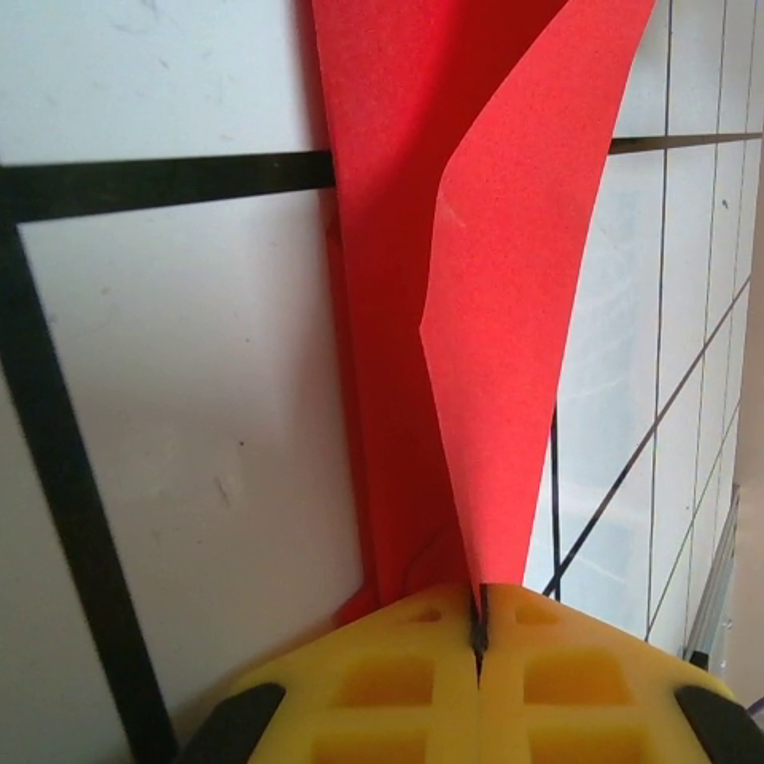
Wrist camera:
How far from the camera would you say the red paper plane at (505, 319) is (cm)?

10.6

Point the gripper at the red paper plane at (505, 319): going by the camera picture, up or down?

up

